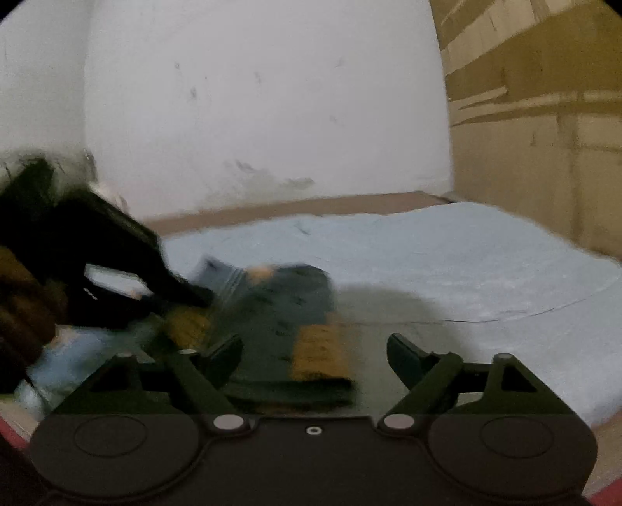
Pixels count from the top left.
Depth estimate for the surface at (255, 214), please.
Approximately 1.29m.
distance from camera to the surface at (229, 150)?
Approximately 1.45m.
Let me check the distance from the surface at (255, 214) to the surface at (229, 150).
Approximately 0.48m.
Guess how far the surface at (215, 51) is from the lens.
Approximately 1.23m.
